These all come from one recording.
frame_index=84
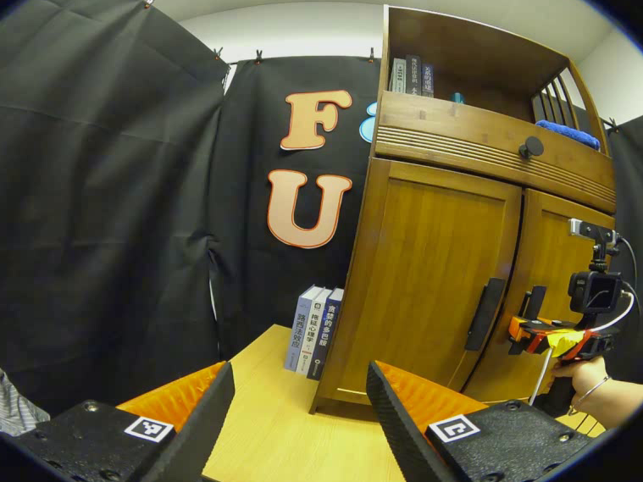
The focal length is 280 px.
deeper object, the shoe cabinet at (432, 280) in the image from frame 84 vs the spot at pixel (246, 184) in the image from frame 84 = The spot at pixel (246, 184) in the image from frame 84
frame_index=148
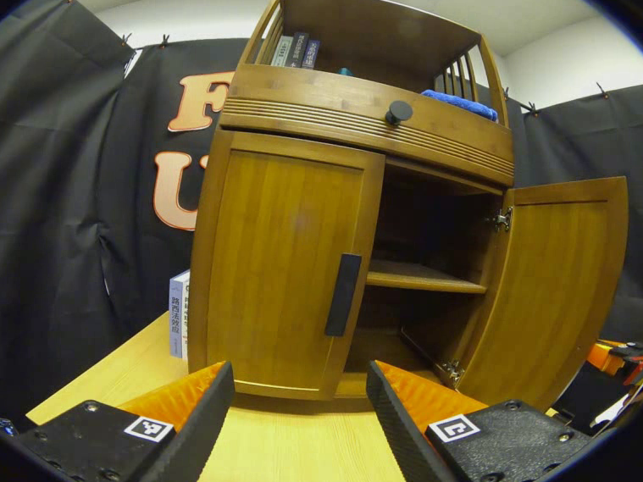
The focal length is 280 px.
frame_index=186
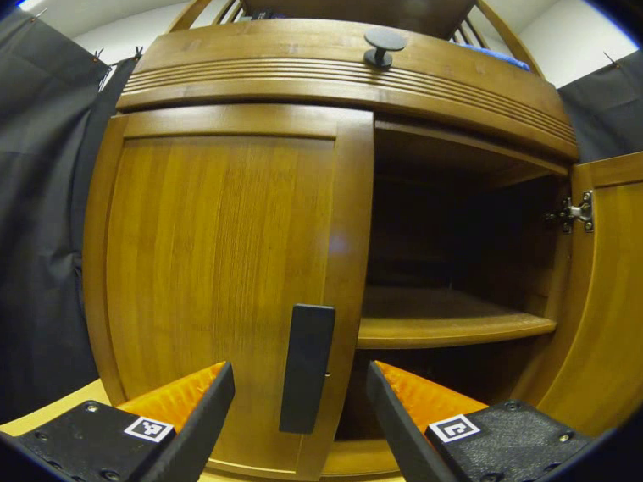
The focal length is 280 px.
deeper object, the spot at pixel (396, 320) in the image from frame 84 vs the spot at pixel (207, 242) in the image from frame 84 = The spot at pixel (207, 242) in the image from frame 84
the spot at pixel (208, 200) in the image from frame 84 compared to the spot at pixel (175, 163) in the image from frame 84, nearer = The spot at pixel (175, 163) in the image from frame 84
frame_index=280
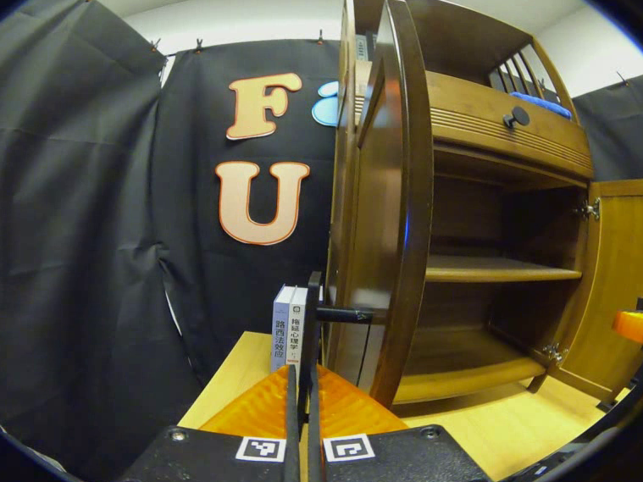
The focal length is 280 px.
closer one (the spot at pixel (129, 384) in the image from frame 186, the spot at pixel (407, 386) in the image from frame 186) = The spot at pixel (407, 386) in the image from frame 186
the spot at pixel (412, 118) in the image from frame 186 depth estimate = 22.9 centimetres
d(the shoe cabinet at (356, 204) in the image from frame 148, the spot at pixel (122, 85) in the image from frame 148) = 125.6 centimetres
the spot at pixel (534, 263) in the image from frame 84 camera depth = 38.4 centimetres
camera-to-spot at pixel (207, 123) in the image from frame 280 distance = 43.2 centimetres
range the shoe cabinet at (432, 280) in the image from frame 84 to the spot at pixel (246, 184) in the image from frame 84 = 91.3 centimetres
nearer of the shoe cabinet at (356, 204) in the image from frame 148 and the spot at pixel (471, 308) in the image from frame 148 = The shoe cabinet at (356, 204) in the image from frame 148
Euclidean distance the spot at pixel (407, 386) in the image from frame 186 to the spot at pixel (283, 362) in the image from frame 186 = 13.7 centimetres
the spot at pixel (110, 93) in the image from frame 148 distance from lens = 72.2 centimetres
